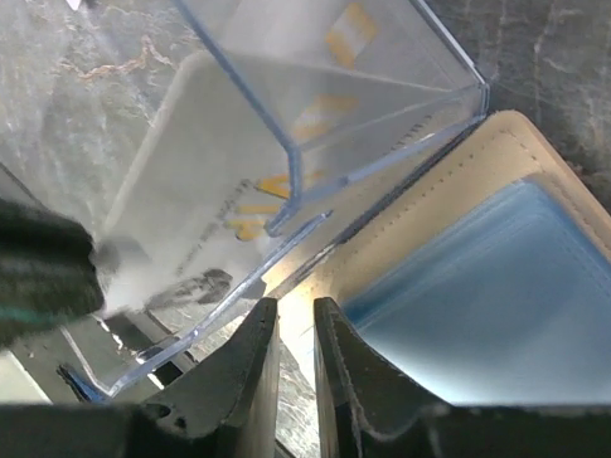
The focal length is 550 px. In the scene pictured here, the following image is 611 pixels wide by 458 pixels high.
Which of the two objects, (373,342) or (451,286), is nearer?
(451,286)

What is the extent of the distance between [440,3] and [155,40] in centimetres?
9.6

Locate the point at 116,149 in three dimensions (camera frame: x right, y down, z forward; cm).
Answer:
(-7.2, -3.0, 20.6)

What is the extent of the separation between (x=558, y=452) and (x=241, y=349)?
77mm

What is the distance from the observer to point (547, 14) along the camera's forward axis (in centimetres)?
9.9

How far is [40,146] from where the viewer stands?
24.7 cm

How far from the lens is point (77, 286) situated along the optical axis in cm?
9.8

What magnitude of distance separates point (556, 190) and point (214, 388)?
7.4 cm

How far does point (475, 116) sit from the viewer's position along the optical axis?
0.373ft

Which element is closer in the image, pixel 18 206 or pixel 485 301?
pixel 18 206

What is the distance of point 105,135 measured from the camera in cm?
20.9

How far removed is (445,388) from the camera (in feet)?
0.434

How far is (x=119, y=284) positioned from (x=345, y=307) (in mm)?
63

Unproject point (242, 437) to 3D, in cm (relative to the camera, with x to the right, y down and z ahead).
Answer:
(-0.8, 2.5, 6.5)

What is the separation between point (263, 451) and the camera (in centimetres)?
9.8

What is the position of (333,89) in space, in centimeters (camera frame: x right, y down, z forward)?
(0.7, -3.5, 13.7)

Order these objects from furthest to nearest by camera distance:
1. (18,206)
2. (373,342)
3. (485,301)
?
(373,342), (485,301), (18,206)

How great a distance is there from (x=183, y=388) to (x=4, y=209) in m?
0.044

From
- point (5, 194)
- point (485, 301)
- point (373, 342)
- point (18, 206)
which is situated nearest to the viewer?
point (18, 206)

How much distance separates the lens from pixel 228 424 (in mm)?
65

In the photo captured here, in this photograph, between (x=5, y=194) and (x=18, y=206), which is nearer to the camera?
(x=18, y=206)

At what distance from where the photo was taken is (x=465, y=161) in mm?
117

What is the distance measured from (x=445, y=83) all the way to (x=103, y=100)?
135mm
